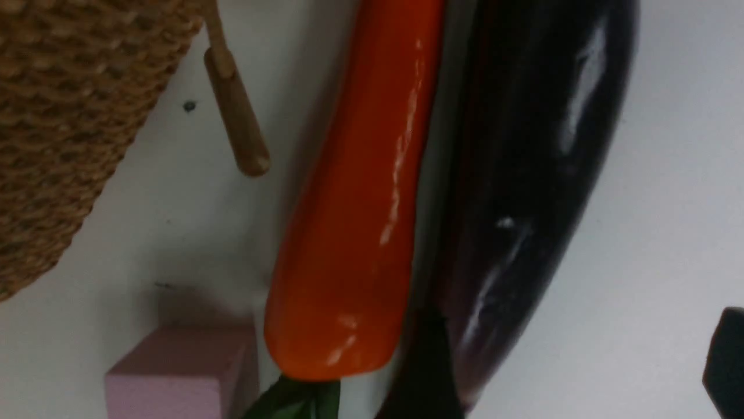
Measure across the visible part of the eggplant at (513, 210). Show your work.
Actual span ≈ 3.6 cm
Edge pixels: (449, 195), (577, 226)
Span in the image = √((577 − 449)² + (226 − 195)²) = 132 px
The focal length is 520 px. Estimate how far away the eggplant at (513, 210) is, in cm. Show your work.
Distance = focal length × actual span ÷ span in the image = 520 × 3.6 ÷ 132 = 14.2 cm
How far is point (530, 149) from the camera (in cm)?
13.5
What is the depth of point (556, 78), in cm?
13.0
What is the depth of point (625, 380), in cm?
17.6
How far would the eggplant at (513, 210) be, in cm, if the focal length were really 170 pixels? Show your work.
Distance = focal length × actual span ÷ span in the image = 170 × 3.6 ÷ 132 = 4.6 cm
